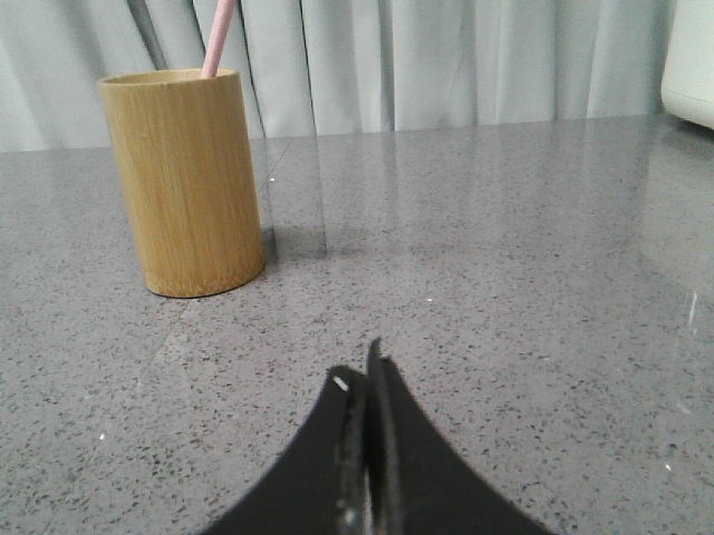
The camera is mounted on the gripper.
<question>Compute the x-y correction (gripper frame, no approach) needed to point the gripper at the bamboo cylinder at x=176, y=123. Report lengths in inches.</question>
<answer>The sideways and vertical offset from the gripper's axis to the bamboo cylinder at x=176, y=123 is 4.0 inches to the left and 1.3 inches up.</answer>
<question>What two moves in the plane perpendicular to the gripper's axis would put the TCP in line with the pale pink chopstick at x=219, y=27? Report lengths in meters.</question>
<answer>The in-plane displacement from the gripper axis to the pale pink chopstick at x=219, y=27 amounts to 0.076 meters to the left and 0.081 meters up.</answer>
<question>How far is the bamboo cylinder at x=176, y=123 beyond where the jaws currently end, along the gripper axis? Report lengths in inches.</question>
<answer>About 8.3 inches along the axis.</answer>
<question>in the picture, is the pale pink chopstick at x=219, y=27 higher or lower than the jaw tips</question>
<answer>The pale pink chopstick at x=219, y=27 is higher in the picture.</answer>
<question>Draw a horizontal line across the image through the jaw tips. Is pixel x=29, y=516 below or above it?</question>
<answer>In the image, pixel x=29, y=516 is below the jaw tips.</answer>
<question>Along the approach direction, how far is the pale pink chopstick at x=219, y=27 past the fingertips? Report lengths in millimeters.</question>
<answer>218 millimeters or so.</answer>
